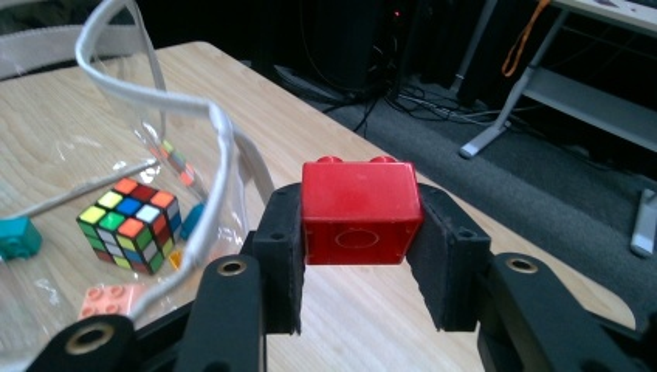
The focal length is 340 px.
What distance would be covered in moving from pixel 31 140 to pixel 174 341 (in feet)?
1.613

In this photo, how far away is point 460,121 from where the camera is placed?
1916mm

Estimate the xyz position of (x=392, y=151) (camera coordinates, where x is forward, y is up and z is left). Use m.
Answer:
(1.625, 0.168, -0.311)

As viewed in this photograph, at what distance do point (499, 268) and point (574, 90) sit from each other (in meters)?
1.949

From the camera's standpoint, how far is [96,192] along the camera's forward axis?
367 mm

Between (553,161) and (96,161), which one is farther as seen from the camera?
(553,161)

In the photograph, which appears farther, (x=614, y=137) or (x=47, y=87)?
(x=614, y=137)

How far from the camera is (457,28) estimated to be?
1958 mm

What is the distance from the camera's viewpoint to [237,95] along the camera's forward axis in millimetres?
551

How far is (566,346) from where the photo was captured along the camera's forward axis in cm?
4.8

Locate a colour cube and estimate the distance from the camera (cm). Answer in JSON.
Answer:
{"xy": [130, 223], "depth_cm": 27.8}

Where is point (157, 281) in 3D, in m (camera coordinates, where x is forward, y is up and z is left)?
(0.306, -0.087, 0.155)

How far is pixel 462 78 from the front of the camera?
2.133m

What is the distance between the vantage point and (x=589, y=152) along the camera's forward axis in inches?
71.93

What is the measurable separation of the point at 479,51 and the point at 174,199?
1992 millimetres

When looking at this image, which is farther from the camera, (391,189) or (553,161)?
(553,161)

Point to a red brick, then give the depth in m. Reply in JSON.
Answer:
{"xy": [358, 211], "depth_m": 0.086}

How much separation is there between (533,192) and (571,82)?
1.832ft

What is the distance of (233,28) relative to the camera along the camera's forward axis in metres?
1.643
